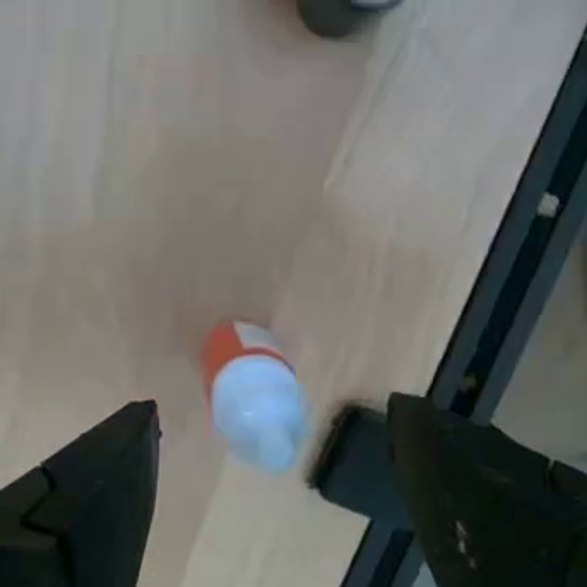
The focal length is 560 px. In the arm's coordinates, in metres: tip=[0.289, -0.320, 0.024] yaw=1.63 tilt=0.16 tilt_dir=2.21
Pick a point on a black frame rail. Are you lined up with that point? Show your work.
Black frame rail: pixel (522, 257)
Where the gripper would land: (269, 410)
Gap right in the image ~ 0.069 m
Gap up in the image ~ 0.025 m
Image right, in the arm's axes = (cos(yaw), sin(yaw)) = (cos(1.63), sin(1.63)) = (-0.059, 0.998)
Image up, in the arm's axes = (-sin(yaw), cos(yaw)) = (-0.998, -0.059)
Move = gap right * image right + gap up * image up = 0.069 * (-0.059, 0.998) + 0.025 * (-0.998, -0.059) = (-0.029, 0.067) m
Goal = tip + move = (0.289, -0.320) + (-0.029, 0.067) = (0.260, -0.253) m
Length of the move = sqrt((-0.029)**2 + 0.067**2) = 0.073 m
Lined up (within 0.02 m)? 0.073 >= 0.02, so no
